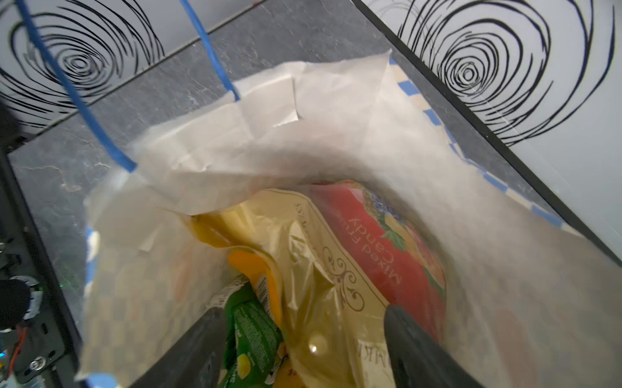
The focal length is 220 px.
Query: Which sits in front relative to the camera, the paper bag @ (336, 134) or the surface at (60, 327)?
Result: The paper bag @ (336, 134)
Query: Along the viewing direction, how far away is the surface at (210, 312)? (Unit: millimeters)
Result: About 85 millimeters
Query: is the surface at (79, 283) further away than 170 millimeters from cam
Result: Yes
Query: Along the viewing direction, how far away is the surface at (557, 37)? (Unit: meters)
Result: About 0.294 meters
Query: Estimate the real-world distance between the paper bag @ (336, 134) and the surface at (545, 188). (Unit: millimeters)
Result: About 451 millimeters
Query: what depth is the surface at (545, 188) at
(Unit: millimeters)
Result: About 383 millimeters
